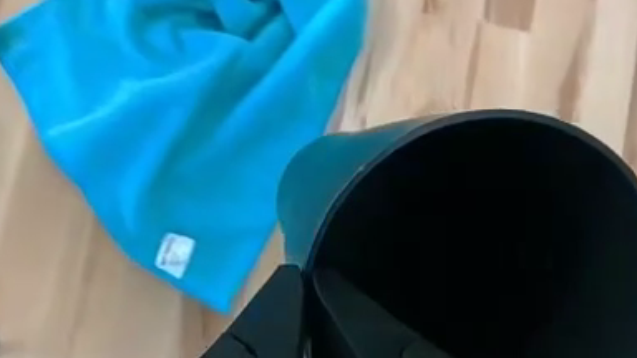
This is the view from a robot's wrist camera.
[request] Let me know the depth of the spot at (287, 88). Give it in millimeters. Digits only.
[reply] 383
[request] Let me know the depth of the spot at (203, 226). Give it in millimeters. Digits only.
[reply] 380
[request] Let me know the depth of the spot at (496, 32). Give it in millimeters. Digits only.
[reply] 443
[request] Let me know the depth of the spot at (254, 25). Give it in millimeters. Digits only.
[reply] 393
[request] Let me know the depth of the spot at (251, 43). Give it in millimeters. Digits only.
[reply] 385
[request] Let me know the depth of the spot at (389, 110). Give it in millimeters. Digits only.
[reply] 419
